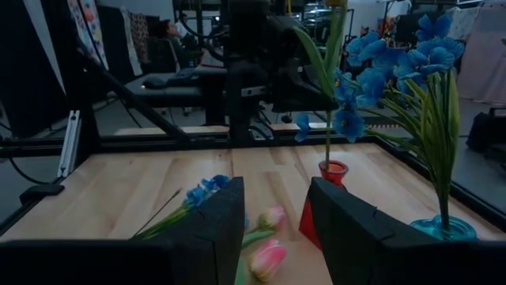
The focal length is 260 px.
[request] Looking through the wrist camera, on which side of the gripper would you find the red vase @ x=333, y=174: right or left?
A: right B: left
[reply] A
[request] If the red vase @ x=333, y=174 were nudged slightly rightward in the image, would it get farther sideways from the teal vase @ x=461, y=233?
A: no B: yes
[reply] A
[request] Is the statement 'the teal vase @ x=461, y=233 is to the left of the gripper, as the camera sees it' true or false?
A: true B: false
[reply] B
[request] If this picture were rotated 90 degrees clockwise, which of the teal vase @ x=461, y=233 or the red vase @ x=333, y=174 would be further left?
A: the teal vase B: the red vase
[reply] A
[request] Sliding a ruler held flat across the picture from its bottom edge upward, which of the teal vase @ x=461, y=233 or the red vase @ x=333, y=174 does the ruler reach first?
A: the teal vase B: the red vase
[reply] A
